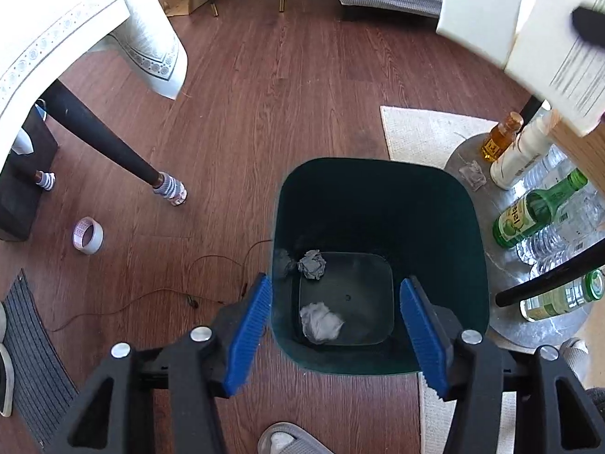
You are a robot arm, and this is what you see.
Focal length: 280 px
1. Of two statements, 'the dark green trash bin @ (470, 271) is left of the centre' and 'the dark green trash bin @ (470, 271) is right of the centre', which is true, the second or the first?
the second
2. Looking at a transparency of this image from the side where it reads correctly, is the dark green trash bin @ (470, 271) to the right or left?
right
